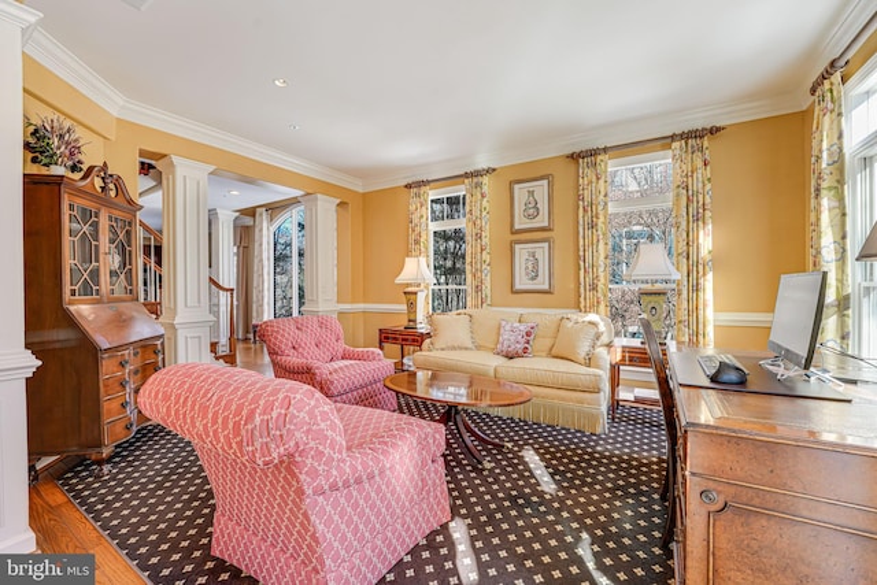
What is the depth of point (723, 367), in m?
1.990
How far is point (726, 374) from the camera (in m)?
1.533
